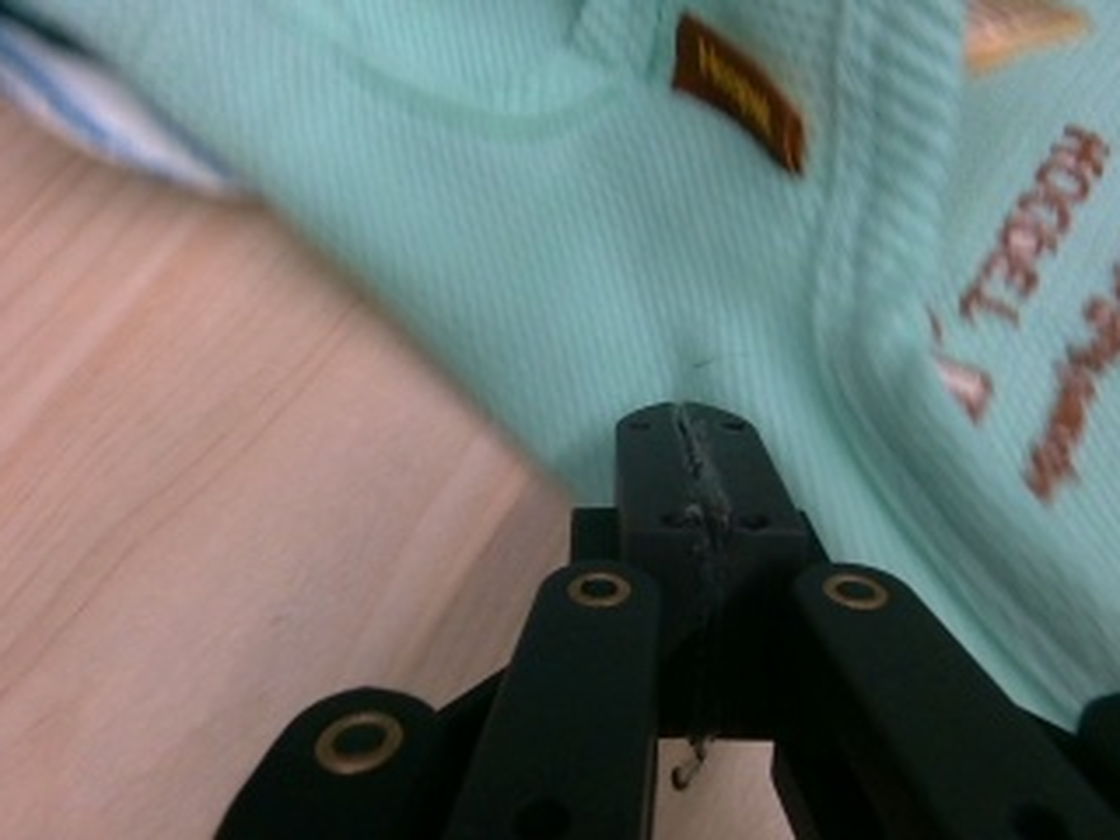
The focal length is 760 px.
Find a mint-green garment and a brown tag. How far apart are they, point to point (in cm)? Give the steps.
Mint-green garment: pixel (614, 271), depth ≈ 10.6 cm
Brown tag: pixel (719, 75), depth ≈ 11.2 cm
Gap across the image ≈ 3.4 cm
Depth gap = 11.2 - 10.6 = 0.6 cm
Straight-line distance = sqrt(gap across the image^2 + depth gap^2) = sqrt(3.4^2 + 0.6^2) = 3.5 cm
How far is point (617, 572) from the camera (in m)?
0.073
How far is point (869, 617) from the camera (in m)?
0.067
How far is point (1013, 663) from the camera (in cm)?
9.3
